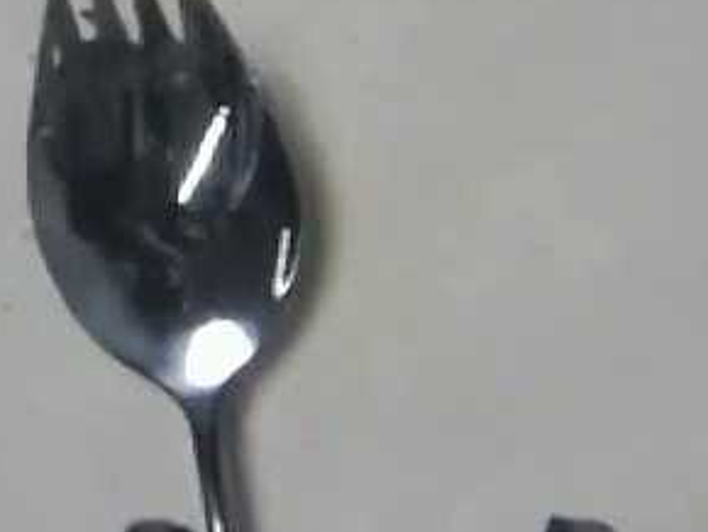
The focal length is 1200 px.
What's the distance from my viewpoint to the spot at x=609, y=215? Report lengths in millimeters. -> Somewhere near 184 mm.
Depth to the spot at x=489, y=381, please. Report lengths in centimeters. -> That's 18.6 cm.
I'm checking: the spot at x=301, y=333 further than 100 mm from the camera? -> Yes.
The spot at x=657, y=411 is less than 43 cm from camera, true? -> Yes.
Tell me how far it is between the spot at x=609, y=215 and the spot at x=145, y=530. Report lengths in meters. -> Somewhere around 0.098 m.
